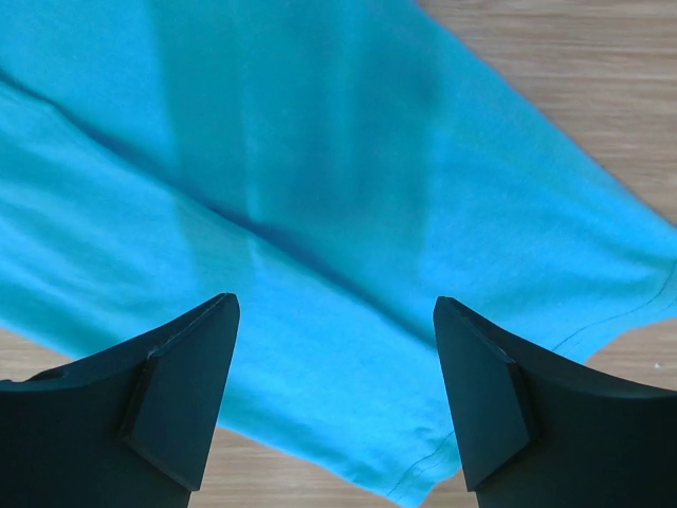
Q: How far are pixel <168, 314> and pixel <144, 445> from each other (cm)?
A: It comes to 11.5 cm.
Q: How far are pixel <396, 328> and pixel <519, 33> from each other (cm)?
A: It comes to 12.8 cm.
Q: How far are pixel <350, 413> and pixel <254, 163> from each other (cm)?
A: It comes to 14.5 cm.
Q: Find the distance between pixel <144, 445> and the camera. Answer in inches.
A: Estimated at 3.2 in.
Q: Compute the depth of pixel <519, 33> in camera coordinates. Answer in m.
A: I'd say 0.133 m.
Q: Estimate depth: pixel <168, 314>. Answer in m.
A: Depth: 0.188 m.
